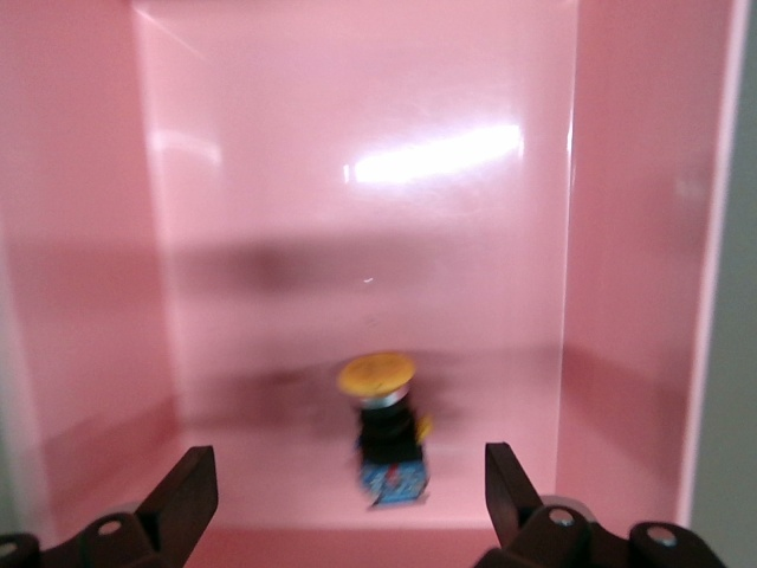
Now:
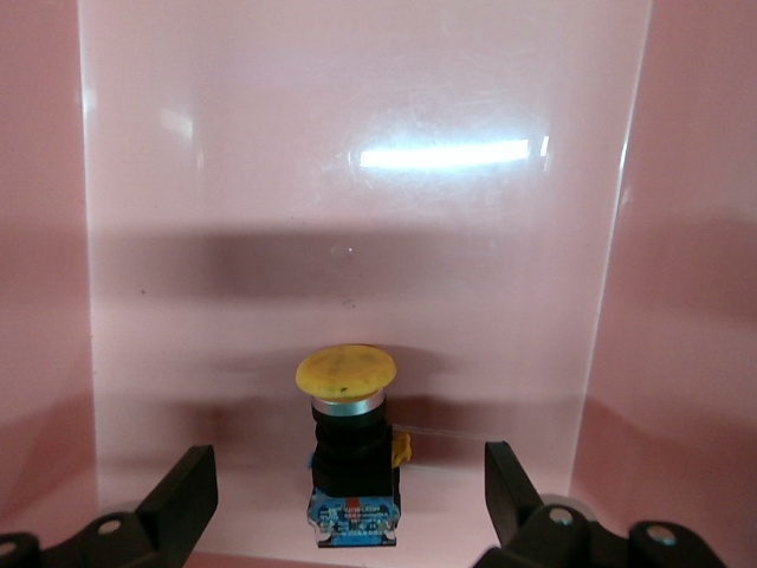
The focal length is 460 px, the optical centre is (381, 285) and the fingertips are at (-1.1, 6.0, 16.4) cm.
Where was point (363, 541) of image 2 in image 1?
[402, 497]
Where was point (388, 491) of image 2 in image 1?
[416, 462]
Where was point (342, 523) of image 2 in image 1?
[385, 485]
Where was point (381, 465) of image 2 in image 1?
[410, 439]
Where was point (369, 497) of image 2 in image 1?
[403, 467]
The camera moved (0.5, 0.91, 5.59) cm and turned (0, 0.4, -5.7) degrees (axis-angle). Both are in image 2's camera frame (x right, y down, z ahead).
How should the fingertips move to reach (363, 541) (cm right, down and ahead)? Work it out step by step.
Same point in image 1: (402, 497)
Lens distortion: small
Corrected for the turn = (402, 497) rotated by (0, -0.4, 5.7) degrees = (378, 498)
Parallax in y = 498 - 541 = -43 px
Pixels from centre = 498 - 285 = 213 px
Depth = (focal length * move down - pixels from centre * move ahead) / parallax = (460 * 0.91 - 213 * 5.59) / (-43) = (418.6 - 1190.67) / (-43) = -772.07 / (-43) = 18.0 cm
Right of the camera = (x - centre x) * depth / focal length = (363 - 381) * 18.0 / 460 = -0.7 cm
Down from the camera = (y - centre y) * depth / focal length = (541 - 285) * 18.0 / 460 = 10.0 cm
Offset = (right, down, depth) - fingertips = (-0.7, 10.0, 18.0) - (-1.1, 6.0, 16.4) = (0.4, 4.0, 1.6) cm
Would closing now pinch that exact spot? no
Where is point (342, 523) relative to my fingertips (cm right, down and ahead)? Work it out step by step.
Same point in image 1: (385, 485)
Lens distortion: small
Corrected for the turn = (385, 485) rotated by (0, -0.4, 5.7) degrees = (362, 484)
Parallax in y = 484 - 523 = -39 px
Pixels from centre = 484 - 285 = 199 px
Depth = (focal length * move down - pixels from centre * move ahead) / parallax = (460 * 0.91 - 199 * 5.59) / (-39) = (418.6 - 1112.41) / (-39) = -693.81 / (-39) = 17.8 cm
Right of the camera = (x - centre x) * depth / focal length = (342 - 381) * 17.8 / 460 = -1.5 cm
Down from the camera = (y - centre y) * depth / focal length = (523 - 285) * 17.8 / 460 = 9.2 cm
Offset = (right, down, depth) - fingertips = (-1.5, 9.2, 17.8) - (-1.1, 6.0, 16.4) = (-0.4, 3.2, 1.4) cm
Would closing now pinch that exact spot? no
